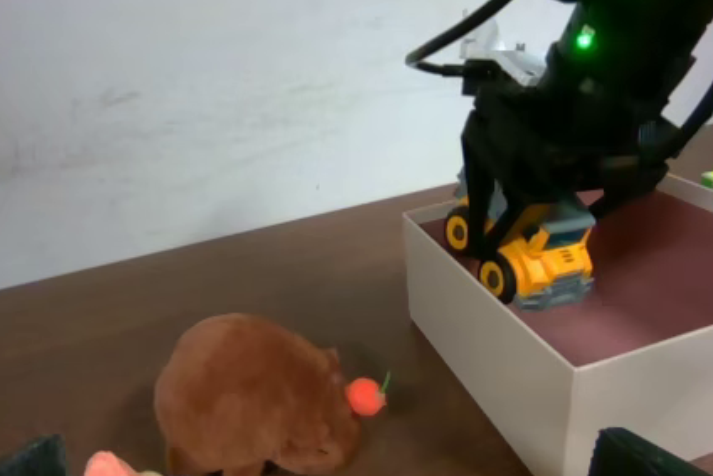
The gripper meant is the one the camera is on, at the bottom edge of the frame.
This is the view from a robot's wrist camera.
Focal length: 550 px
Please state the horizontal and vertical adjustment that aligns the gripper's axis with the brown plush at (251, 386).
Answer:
left: 1.7 inches, down: 4.2 inches
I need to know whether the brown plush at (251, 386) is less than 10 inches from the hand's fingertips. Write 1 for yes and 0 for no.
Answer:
1
